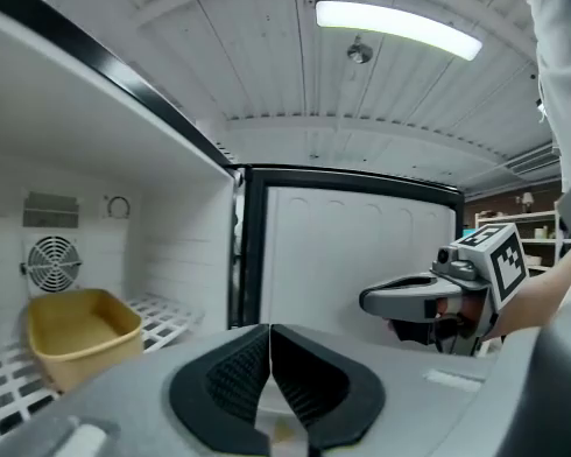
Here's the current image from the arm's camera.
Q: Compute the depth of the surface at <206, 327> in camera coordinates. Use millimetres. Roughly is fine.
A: 273 millimetres
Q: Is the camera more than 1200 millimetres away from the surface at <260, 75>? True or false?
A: True
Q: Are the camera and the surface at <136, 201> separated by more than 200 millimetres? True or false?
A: True
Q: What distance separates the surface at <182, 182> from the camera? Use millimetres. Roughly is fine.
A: 278 millimetres
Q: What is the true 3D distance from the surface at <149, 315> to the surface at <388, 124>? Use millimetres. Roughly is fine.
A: 3252 millimetres
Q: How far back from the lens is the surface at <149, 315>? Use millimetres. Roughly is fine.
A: 218 millimetres
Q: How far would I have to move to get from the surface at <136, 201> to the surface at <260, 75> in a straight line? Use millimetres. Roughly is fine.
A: 2232 millimetres
